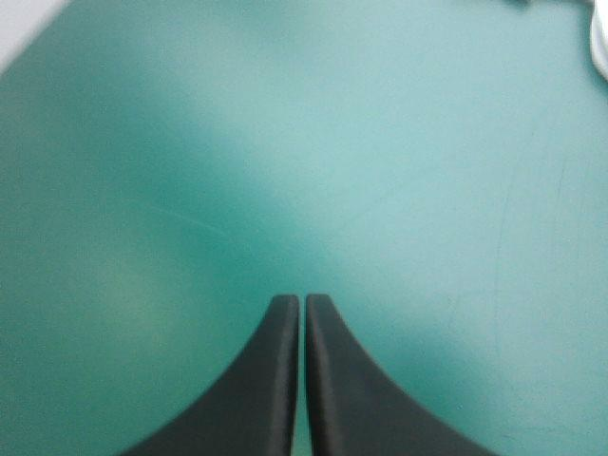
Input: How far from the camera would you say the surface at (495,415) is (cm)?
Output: 31.0 cm
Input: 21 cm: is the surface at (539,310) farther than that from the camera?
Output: yes
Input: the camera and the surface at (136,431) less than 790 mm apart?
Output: yes
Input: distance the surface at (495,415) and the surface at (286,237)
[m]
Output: 0.193 m
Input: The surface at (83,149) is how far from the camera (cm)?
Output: 46.6 cm
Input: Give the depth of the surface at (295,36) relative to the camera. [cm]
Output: 41.4 cm
